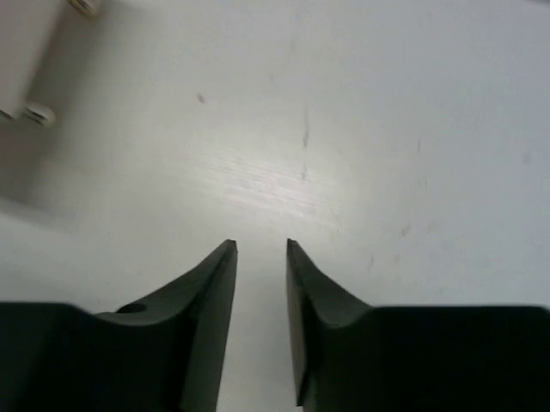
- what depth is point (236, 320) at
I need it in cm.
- 31.1 centimeters
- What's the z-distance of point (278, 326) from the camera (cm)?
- 30.8 centimeters
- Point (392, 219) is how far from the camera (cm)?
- 31.0 centimeters
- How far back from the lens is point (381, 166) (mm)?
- 315 millimeters
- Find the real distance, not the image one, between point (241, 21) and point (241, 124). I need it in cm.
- 10.8 centimeters
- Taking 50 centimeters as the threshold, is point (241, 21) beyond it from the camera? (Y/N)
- N
